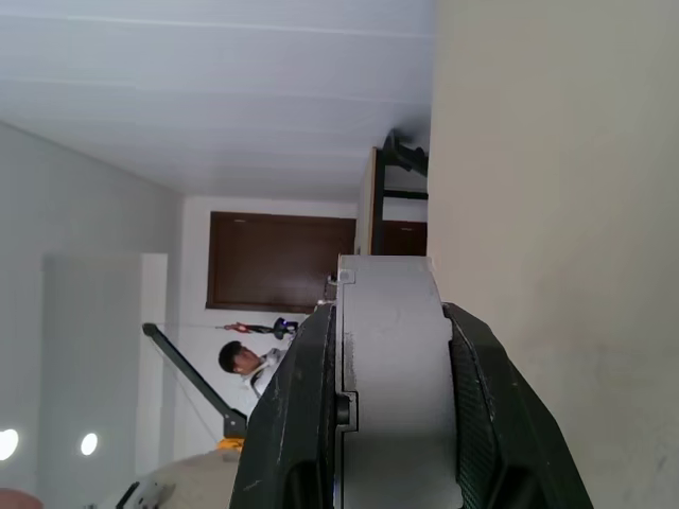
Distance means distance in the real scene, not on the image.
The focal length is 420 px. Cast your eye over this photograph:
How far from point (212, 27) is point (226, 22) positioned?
39 mm

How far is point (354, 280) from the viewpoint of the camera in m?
0.096

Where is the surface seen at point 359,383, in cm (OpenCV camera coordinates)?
(0.5, 2.4, 7.8)

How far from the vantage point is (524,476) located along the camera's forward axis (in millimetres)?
61

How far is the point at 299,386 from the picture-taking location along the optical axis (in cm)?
6.8

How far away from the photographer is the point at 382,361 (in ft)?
0.262

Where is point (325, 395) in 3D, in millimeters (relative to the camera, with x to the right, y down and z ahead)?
(-2, 23, 69)

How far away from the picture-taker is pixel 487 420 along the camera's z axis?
65 mm

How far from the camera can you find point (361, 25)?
2.751ft

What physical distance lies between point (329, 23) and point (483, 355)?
2.991 feet

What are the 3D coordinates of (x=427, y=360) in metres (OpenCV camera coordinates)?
(0.018, 0.020, 0.080)

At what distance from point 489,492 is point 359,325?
36 millimetres

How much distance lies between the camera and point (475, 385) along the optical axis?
0.070 metres

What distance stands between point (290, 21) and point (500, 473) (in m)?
0.941

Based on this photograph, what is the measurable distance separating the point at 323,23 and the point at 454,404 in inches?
36.06

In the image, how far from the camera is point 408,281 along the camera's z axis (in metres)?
0.095

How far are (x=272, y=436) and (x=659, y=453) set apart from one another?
159 millimetres

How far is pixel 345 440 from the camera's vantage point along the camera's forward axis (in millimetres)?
74
